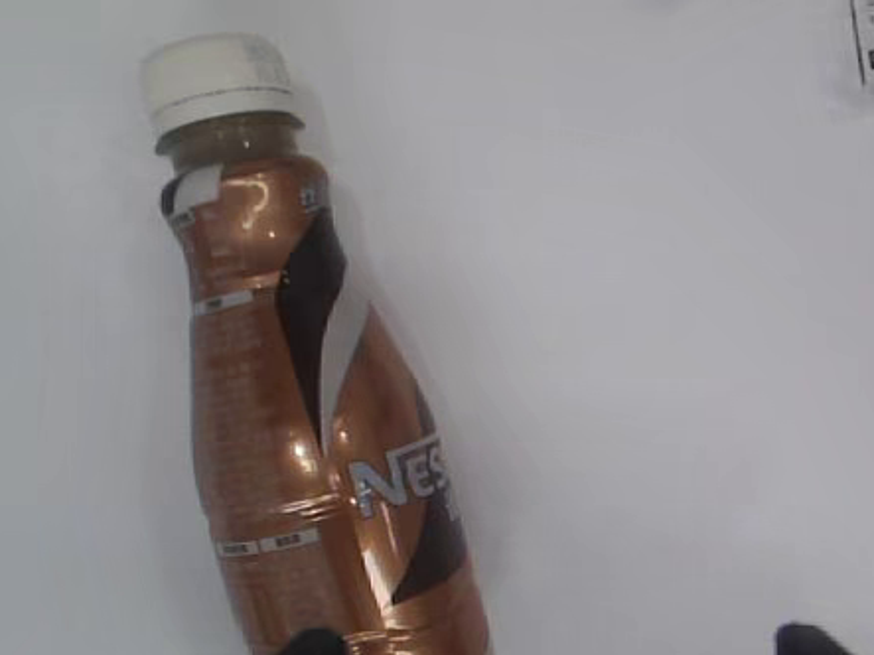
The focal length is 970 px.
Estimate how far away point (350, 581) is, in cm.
21.2
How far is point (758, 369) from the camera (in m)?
0.284
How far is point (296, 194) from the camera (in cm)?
21.5
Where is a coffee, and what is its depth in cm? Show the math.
Position in the image: (316, 423)
Edge pixels: (192, 425), (410, 369)
Span in the image = √((410 - 192)² + (425 - 369)²) = 225 px
True span ≈ 5.0 cm
Depth = focal length · true span / span in the image = 970 · 5.0 / 225 = 21.6 cm
